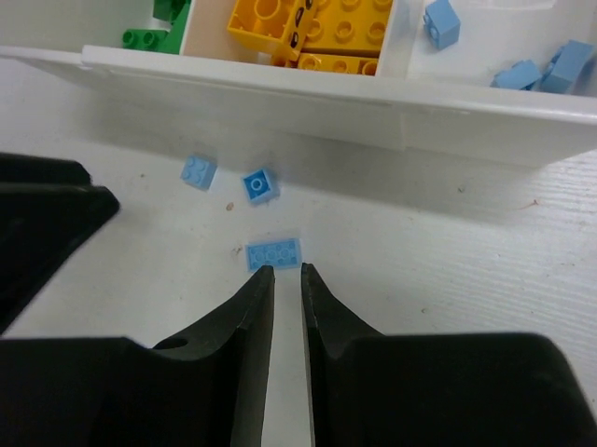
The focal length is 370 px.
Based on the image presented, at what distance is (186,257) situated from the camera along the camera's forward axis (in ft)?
0.757

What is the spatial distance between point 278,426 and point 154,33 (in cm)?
24.0

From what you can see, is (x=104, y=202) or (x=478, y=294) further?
(x=478, y=294)

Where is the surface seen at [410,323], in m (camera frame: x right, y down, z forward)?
(0.056, 0.050, 0.186)

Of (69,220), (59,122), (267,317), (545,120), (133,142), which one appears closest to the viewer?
(545,120)

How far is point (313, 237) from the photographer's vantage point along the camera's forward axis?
0.672 ft

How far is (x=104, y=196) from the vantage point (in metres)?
0.150

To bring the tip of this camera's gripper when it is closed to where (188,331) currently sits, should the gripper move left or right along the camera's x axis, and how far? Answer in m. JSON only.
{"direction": "left", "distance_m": 0.020}

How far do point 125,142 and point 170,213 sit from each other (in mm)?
63

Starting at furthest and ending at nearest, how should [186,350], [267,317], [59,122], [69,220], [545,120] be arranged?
[59,122], [69,220], [267,317], [545,120], [186,350]

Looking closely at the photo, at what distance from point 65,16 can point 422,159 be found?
0.206m

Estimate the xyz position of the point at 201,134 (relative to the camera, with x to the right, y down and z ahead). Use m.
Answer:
(-0.062, -0.058, 0.231)

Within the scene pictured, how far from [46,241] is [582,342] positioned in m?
0.228

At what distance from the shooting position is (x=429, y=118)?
4.64 inches

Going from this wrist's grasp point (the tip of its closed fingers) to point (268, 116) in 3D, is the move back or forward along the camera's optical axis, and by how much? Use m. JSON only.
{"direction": "forward", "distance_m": 0.027}

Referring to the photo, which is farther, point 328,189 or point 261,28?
point 328,189

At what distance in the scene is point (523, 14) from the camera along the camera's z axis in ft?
0.566

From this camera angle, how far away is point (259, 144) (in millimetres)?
218

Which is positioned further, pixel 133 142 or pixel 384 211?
pixel 133 142

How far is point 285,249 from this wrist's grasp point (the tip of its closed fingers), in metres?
0.057

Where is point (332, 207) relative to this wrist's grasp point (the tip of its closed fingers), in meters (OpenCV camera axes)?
(0.023, -0.030, 0.053)

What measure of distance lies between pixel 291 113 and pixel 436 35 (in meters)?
0.083

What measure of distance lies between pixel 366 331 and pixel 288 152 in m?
0.147

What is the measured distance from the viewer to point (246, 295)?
10.9 centimetres

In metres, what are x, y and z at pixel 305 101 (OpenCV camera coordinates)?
(0.002, -0.044, 0.131)

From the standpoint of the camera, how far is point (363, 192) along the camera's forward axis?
19.8 centimetres

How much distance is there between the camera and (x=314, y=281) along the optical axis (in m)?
0.122
